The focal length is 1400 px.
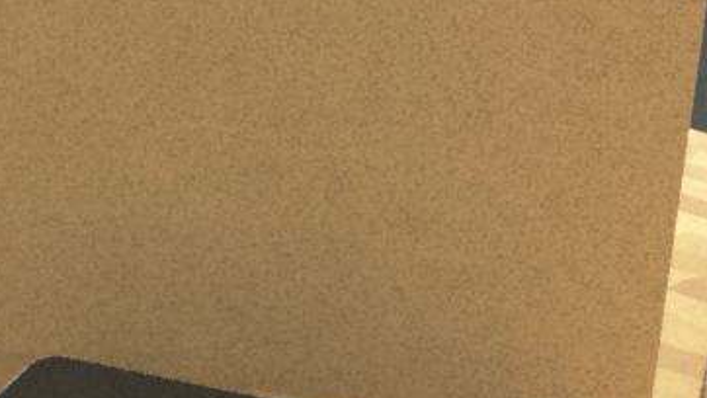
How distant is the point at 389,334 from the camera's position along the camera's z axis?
0.387 metres

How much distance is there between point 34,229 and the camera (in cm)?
39.5

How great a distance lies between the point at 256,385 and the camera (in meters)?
0.399

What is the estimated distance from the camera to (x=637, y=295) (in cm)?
37.0

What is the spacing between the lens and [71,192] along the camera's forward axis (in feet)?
1.275
